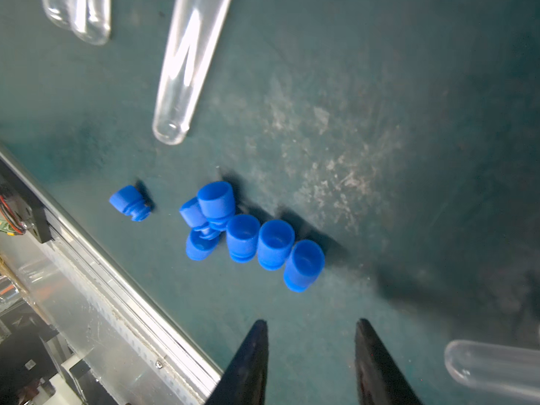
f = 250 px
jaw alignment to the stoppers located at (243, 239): left 3.0 cm / up 2.0 cm
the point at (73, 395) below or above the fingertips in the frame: below
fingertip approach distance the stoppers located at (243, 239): 3.0 cm
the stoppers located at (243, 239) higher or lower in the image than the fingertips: higher
